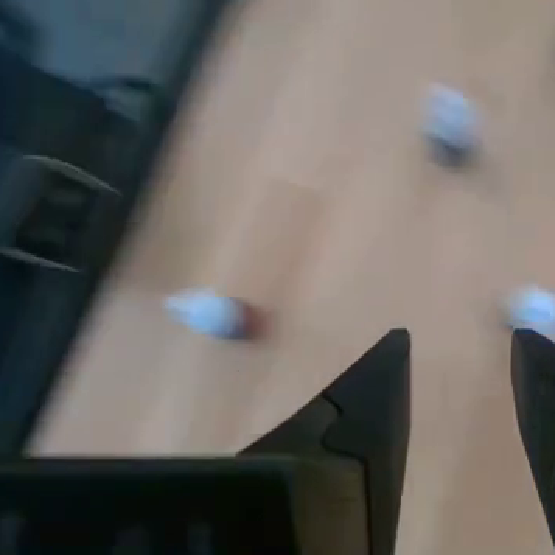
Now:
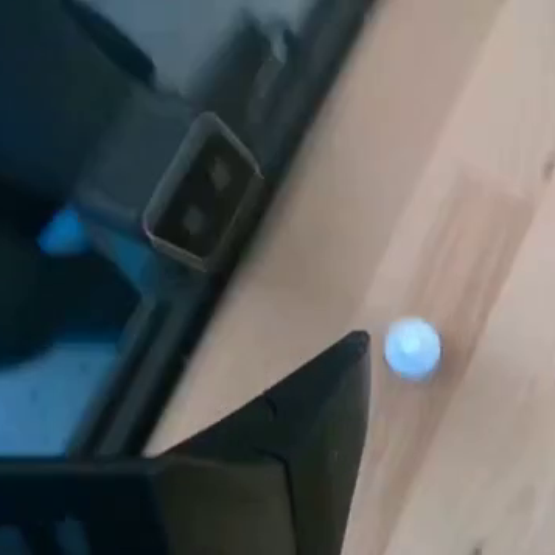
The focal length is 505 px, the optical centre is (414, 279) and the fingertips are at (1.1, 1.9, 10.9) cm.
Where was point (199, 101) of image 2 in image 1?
[37, 144]
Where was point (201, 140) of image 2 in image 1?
[39, 173]
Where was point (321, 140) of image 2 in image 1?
[169, 163]
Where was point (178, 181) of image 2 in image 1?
[29, 206]
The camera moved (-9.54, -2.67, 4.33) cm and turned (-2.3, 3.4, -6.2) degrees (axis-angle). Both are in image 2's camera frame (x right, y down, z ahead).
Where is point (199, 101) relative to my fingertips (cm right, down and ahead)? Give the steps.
Same point in image 1: (37, 144)
Lens distortion: small
Corrected for the turn = (37, 144) rotated by (2.3, -3.4, 6.2) degrees = (2, 71)
Parallax in x = 2 − 199 = -197 px
Pixels from centre = 2 − 414 = -412 px
Depth = (focal length × move right − pixels from centre × move ahead) / parallax = (505 × (-9.54) − (-412) × 4.33) / (-197) = (-4817.7 − (-1783.96)) / (-197) = -3033.74 / (-197) = 15.4 cm
Right of the camera = (x − centre x) × depth / focal length = (199 − 414) × 15.4 / 505 = -6.6 cm
Down from the camera = (y − centre y) × depth / focal length = (101 − 279) × 15.4 / 505 = -5.4 cm
From the fingertips = (right, down, depth) − fingertips = (-6.6, -5.4, 15.4) − (1.1, 1.9, 10.9) = (-7.7, -7.3, 4.5) cm
If I closed now, would that point be between the fingertips? no
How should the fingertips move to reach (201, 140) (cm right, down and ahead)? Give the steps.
Same point in image 1: (39, 173)
Lens distortion: small
Corrected for the turn = (39, 173) rotated by (2.3, -3.4, 6.2) degrees = (2, 102)
Parallax in x = 2 − 201 = -199 px
Pixels from centre = 2 − 414 = -412 px
Depth = (focal length × move right − pixels from centre × move ahead) / parallax = (505 × (-9.54) − (-412) × 4.33) / (-199) = (-4817.7 − (-1783.96)) / (-199) = -3033.74 / (-199) = 15.2 cm
Right of the camera = (x − centre x) × depth / focal length = (201 − 414) × 15.2 / 505 = -6.4 cm
Down from the camera = (y − centre y) × depth / focal length = (140 − 279) × 15.2 / 505 = -4.2 cm
From the fingertips = (right, down, depth) − fingertips = (-6.4, -4.2, 15.2) − (1.1, 1.9, 10.9) = (-7.5, -6.1, 4.3) cm
If I closed now, would that point be between the fingertips? no
